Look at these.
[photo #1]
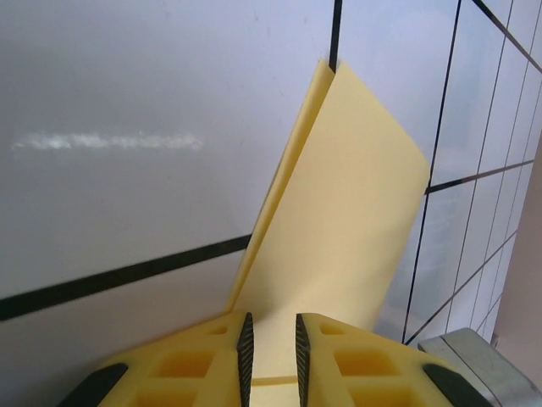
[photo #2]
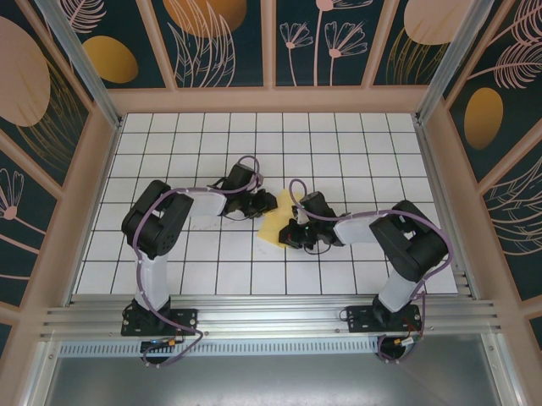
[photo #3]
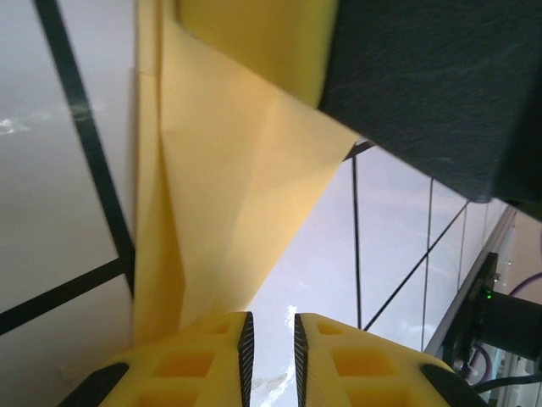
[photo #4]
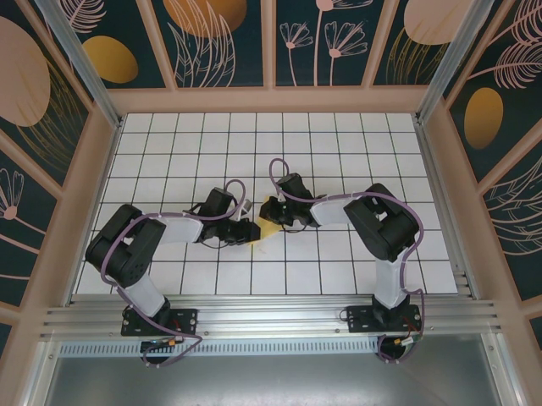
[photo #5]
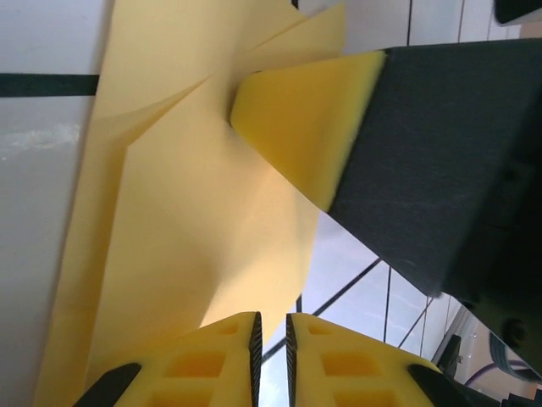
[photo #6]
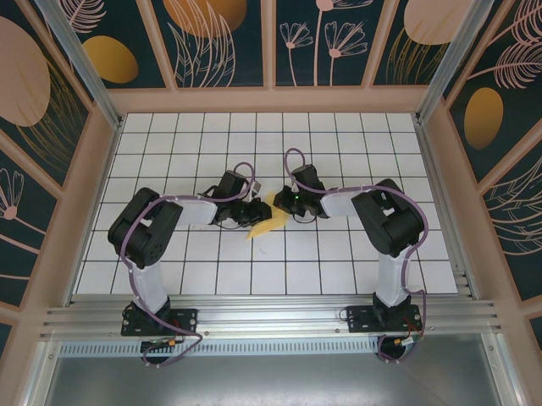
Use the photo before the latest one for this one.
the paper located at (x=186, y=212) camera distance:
90 mm.
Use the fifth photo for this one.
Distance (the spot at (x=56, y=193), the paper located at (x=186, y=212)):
32 mm.
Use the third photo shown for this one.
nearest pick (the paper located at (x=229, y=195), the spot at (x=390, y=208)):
The paper located at (x=229, y=195).
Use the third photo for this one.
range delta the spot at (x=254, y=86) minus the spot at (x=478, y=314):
-285 mm.
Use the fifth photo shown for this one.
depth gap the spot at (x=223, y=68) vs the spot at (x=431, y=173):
21 mm.
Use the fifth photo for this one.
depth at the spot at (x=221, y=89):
92 mm.
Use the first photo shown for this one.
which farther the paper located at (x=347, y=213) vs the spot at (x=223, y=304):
The paper located at (x=347, y=213).
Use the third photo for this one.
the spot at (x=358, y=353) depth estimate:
70 mm.
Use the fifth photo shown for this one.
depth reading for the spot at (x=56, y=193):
66 mm.
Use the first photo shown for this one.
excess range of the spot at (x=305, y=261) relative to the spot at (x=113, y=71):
54 mm.
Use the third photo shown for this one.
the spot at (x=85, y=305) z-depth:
70 mm.
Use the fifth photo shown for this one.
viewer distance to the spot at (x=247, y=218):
108 mm.
